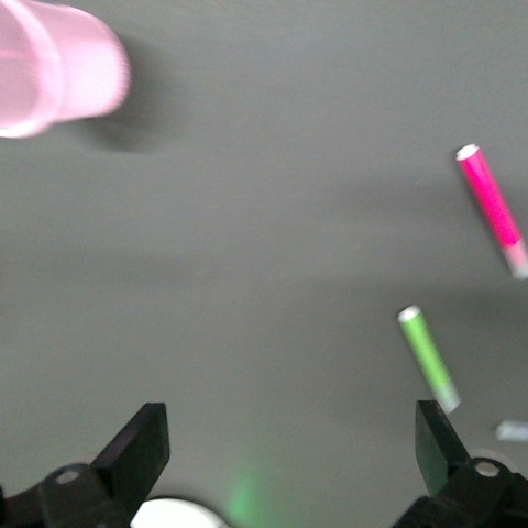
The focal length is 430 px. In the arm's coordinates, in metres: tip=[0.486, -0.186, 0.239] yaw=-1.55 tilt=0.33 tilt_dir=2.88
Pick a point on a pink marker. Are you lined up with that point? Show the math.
Pink marker: pixel (472, 162)
Where the gripper would land: (332, 229)
Offset right in the picture ≈ 0.116 m
Offset up in the picture ≈ 0.062 m
Picture right, in the arm's axes = (cos(yaw), sin(yaw)) = (cos(-1.55), sin(-1.55)) = (0.021, -1.000)
Picture up, in the arm's axes = (-sin(yaw), cos(yaw)) = (1.000, 0.021)
Move = offset right × picture right + offset up × picture up = 0.116 × (0.021, -1.000) + 0.062 × (1.000, 0.021) = (0.064, -0.115) m
Goal = tip + move = (0.486, -0.186) + (0.064, -0.115) = (0.550, -0.301) m
Distance to move = √(0.064² + (-0.115)²) = 0.132 m
Lined up (within 0.02 m)? 0.132 ≥ 0.02, so no
